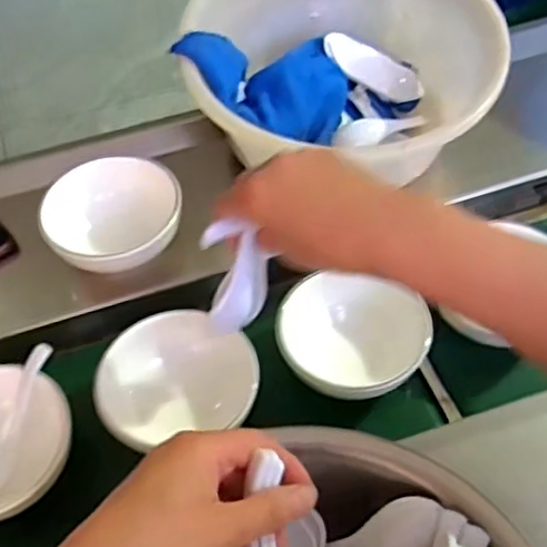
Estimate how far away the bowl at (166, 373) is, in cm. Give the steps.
Opposite edges: (94, 378), (260, 378)
Actual size ≈ 13.0 cm
Size in the image = 260 - 94 = 166 px
Focal length ≈ 680 px
Depth = focal length × actual size / size in the image = 680 × 13.0 / 166 = 53.3 cm
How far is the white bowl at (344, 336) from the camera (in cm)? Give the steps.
Opposite edges: (275, 336), (433, 336)
Actual size ≈ 12.6 cm
Size in the image = 433 - 275 = 158 px
Depth = focal length × actual size / size in the image = 680 × 12.6 / 158 = 54.2 cm
